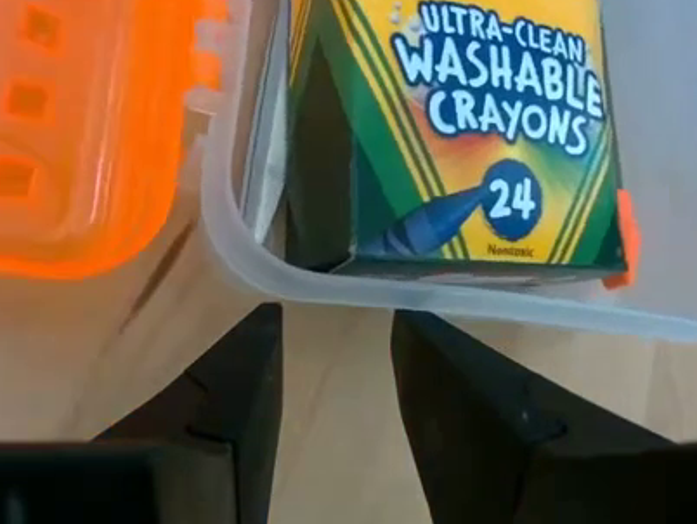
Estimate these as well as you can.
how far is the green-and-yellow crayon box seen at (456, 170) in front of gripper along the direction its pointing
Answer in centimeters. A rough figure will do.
1 cm
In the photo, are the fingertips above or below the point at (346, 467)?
above
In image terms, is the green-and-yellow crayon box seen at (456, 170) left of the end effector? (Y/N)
N
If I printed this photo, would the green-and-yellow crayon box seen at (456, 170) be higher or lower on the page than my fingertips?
higher
